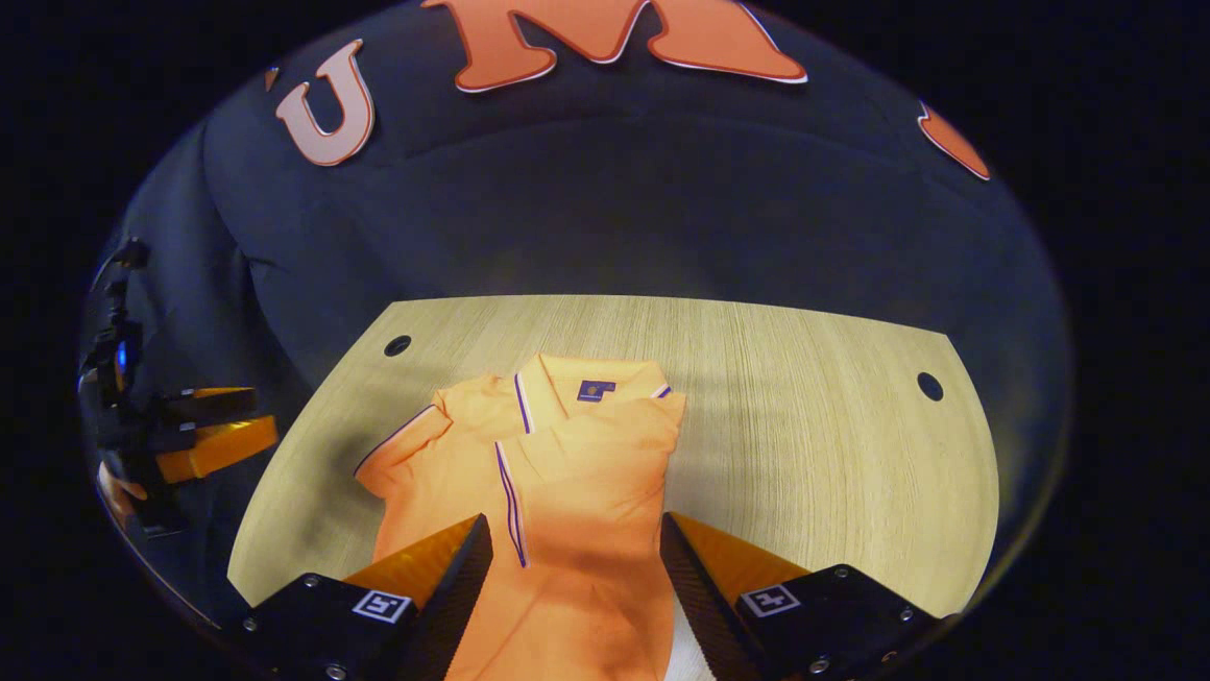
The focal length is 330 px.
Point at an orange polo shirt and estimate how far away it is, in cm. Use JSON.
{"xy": [534, 450], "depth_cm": 31.8}
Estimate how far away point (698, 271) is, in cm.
39.4
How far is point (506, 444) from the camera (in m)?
0.33
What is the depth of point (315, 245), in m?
0.44
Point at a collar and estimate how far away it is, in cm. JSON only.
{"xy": [561, 384], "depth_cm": 38.4}
